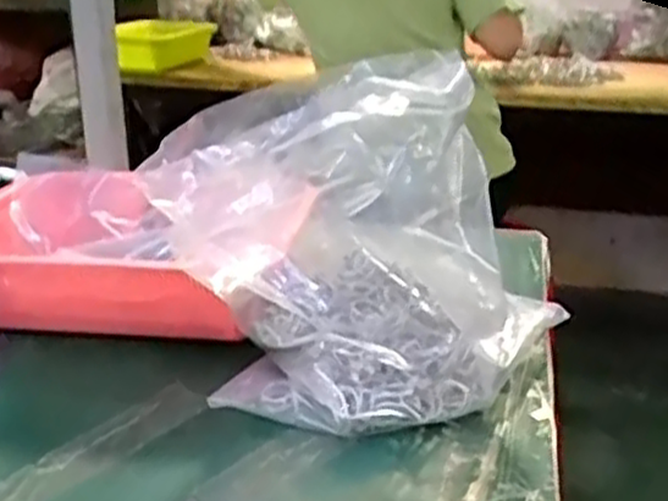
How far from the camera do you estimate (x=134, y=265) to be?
2.095ft

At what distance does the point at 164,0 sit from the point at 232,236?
4.605ft

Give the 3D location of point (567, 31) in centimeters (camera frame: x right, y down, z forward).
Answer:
(38.7, -36.4, 140.6)

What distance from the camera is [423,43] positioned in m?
1.363

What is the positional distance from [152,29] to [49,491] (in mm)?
1232

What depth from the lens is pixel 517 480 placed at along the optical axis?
511 millimetres

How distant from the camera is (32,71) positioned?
6.305ft

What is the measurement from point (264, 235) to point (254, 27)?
124.6 cm

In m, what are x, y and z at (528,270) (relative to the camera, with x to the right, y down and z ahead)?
(0.173, 0.018, 0.755)

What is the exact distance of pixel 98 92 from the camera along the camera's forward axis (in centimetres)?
78.8

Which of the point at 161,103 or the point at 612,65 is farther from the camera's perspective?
the point at 161,103

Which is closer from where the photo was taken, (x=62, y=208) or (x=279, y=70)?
(x=62, y=208)

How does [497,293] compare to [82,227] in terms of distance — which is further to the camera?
[82,227]

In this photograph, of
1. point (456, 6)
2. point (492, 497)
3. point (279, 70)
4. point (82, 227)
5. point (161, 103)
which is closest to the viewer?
point (492, 497)

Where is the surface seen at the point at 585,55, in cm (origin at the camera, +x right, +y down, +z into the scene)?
(41.7, -32.3, 140.4)

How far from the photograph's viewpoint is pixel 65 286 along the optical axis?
65.5 centimetres

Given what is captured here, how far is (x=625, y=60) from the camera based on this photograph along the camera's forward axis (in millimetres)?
1367

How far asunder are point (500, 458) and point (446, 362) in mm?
78

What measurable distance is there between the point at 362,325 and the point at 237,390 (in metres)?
0.100

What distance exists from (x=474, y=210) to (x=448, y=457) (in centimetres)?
16.8

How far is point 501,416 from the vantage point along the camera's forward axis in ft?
1.864

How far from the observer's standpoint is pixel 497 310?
581mm

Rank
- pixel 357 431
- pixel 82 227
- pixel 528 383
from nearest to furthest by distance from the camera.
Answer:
pixel 357 431, pixel 528 383, pixel 82 227
